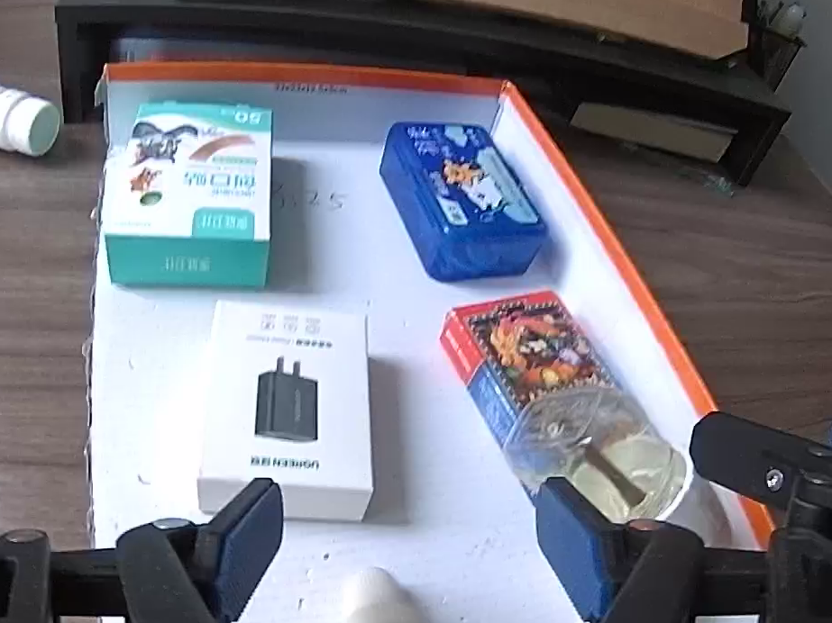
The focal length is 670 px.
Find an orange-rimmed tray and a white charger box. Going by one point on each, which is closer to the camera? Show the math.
Orange-rimmed tray: at (630, 281), depth ~ 28.7 cm
White charger box: at (286, 410), depth ~ 22.4 cm
Comparison: 22.4 < 28.7
Closer: white charger box
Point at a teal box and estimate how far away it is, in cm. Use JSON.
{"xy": [188, 197], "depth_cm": 27.1}
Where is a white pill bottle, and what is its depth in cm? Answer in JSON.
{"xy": [9, 119], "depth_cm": 29.3}
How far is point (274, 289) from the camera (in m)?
0.29
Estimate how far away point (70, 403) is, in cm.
23.4
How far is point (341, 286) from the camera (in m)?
0.30
